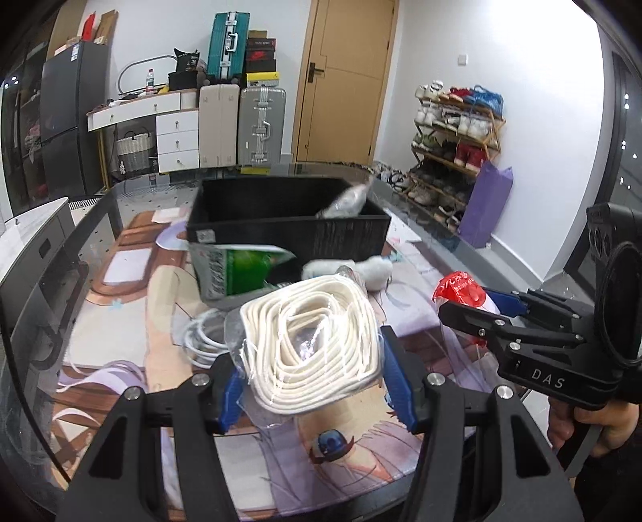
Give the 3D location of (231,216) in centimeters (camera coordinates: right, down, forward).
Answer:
(-10.6, -6.1, 27.9)

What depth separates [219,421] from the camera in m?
0.060

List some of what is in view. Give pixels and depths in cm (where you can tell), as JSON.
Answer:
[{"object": "printed mat", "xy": [120, 321], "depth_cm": 16.2}, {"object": "purple bag", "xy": [485, 205], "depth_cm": 118.2}, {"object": "black storage box", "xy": [289, 217]}, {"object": "clear plastic bag", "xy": [346, 201]}, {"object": "shoe rack", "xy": [453, 133], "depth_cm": 126.7}, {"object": "white cable coil", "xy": [201, 337]}]

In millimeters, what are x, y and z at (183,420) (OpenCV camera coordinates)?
(-39, 44, 53)

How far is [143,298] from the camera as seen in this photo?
189mm

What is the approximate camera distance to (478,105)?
101.9 cm

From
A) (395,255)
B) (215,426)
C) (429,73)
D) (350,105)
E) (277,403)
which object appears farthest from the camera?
(350,105)

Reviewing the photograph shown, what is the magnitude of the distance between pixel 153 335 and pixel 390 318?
0.680 ft

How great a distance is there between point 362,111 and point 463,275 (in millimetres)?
2649

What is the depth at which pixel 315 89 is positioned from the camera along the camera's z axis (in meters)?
1.932

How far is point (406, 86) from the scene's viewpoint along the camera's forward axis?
6.136ft

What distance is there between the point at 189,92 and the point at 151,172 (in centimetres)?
71.9

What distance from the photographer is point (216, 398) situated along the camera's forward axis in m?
0.068

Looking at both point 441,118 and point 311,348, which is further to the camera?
point 441,118

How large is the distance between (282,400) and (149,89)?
2.122 meters

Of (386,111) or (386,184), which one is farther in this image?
(386,111)

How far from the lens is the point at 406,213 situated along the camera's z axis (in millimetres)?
505

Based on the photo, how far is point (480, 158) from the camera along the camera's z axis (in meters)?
1.167
